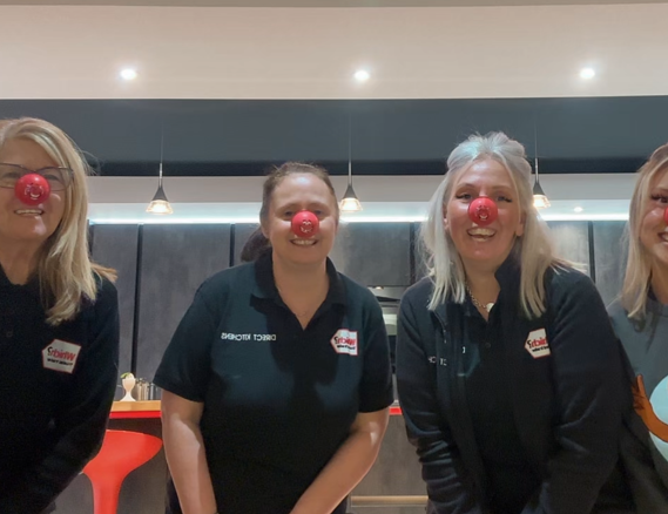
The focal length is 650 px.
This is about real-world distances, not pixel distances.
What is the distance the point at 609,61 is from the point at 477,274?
2456mm

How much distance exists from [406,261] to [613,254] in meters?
2.27

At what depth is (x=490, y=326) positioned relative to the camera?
1.58 meters

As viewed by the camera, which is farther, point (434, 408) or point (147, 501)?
point (147, 501)

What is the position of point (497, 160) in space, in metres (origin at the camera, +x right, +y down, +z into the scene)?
(0.41, -0.24, 1.61)

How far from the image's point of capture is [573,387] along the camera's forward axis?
4.85 ft

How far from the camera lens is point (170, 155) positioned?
6609mm

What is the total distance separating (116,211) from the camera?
282 inches

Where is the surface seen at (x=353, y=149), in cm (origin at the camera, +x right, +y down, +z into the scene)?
(20, -105, 635)

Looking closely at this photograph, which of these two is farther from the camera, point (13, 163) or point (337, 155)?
point (337, 155)

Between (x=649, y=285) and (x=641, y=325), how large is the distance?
0.37ft

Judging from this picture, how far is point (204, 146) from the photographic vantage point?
6.28 meters

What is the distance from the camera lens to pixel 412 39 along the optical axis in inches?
130

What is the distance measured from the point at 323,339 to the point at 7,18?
244 centimetres

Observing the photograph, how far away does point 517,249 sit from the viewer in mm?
1637

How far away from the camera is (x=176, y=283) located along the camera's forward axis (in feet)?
23.3

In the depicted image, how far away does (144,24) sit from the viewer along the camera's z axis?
313 centimetres

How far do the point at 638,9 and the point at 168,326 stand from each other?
5472 millimetres

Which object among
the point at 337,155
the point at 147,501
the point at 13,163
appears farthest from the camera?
the point at 337,155

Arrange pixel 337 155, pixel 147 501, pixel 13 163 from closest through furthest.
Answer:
pixel 13 163, pixel 147 501, pixel 337 155

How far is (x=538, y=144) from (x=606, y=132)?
654 millimetres

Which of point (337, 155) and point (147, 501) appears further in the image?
point (337, 155)

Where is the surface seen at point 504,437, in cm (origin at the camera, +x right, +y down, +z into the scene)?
(40, 42, 154)
